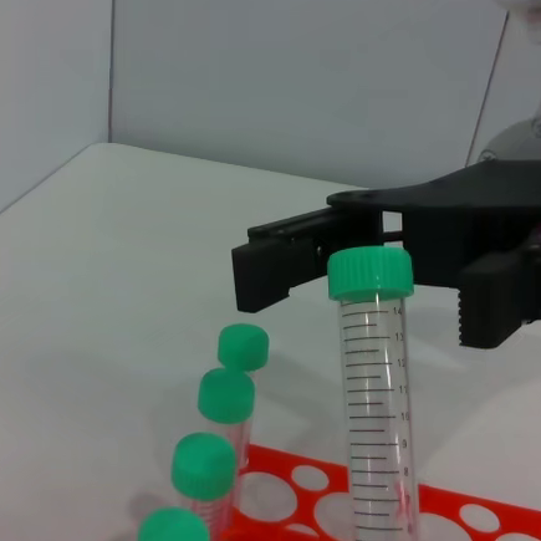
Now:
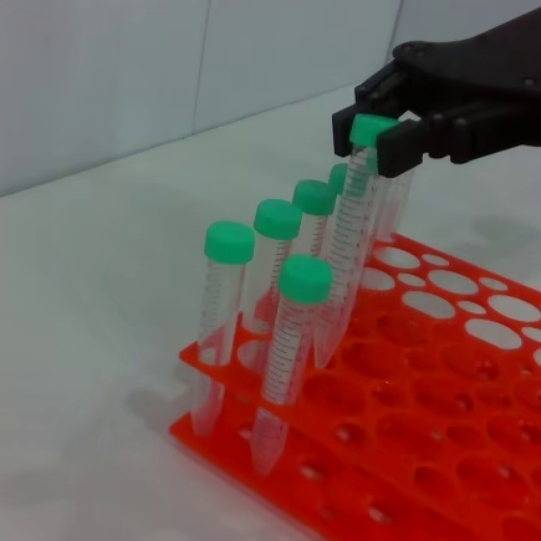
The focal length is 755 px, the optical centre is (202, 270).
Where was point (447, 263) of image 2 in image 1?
[327, 480]
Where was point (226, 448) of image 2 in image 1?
out of view
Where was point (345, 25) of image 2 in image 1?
[58, 92]
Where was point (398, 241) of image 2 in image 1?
[254, 458]
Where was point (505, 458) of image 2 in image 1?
out of view
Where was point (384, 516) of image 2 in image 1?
out of view
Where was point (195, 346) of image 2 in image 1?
out of view
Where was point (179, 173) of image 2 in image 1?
out of view
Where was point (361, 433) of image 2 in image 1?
out of view
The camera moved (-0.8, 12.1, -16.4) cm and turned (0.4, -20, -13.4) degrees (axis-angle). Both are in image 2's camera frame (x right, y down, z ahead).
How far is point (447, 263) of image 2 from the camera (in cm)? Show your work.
In image 1: (327, 480)
Lens distortion: small
Without the rotation = (327, 480) rotated by (-0.4, 20, 13.4) degrees = (562, 570)
Parallax in y = 570 - 263 = 307 px
Pixels from centre = 570 - 270 = 300 px
Depth = (focal length · move down - pixels from centre · move ahead) / parallax = (755 · 12.1 - 300 · (-16.4)) / 307 = (9135.5 - (-4920)) / 307 = 14055.5 / 307 = 45.8 cm
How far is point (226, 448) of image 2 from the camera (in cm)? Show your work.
In image 1: out of view, so can't triangulate
Depth by eye ≈ 36.6 cm
